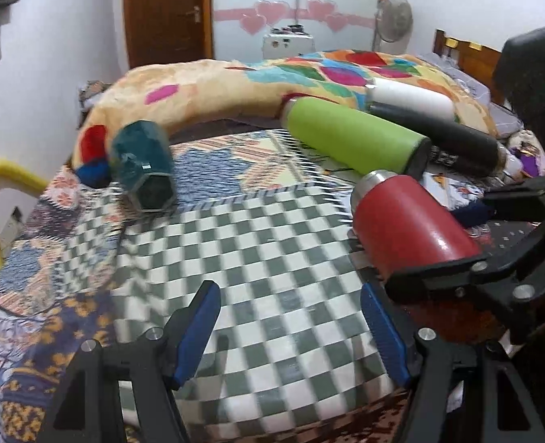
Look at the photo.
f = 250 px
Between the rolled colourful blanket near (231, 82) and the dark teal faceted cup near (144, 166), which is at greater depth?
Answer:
rolled colourful blanket
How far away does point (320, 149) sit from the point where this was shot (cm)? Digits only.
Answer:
26.8
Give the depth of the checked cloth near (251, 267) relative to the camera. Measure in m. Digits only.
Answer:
0.171
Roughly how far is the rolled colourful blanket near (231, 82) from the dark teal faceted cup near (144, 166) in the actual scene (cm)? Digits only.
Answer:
40.9
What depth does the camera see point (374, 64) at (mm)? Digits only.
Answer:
859
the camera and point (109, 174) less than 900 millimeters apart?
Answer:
yes
